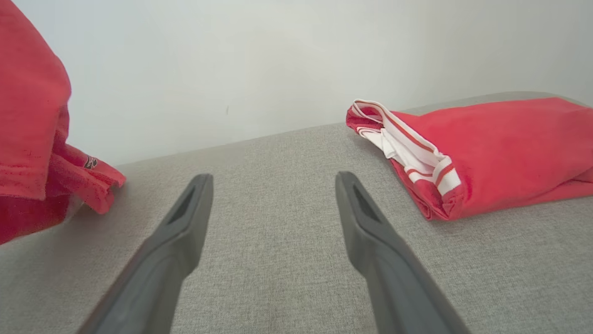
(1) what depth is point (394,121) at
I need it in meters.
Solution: Somewhere near 0.286 meters.
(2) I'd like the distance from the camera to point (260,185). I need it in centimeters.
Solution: It's roughly 29.8 centimeters from the lens.
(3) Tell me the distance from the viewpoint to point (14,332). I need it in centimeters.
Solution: Depth: 19.8 centimeters.
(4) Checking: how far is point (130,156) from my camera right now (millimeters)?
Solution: Around 590 millimeters.
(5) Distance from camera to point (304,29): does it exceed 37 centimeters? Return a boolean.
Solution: true
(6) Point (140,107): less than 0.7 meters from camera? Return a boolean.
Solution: true
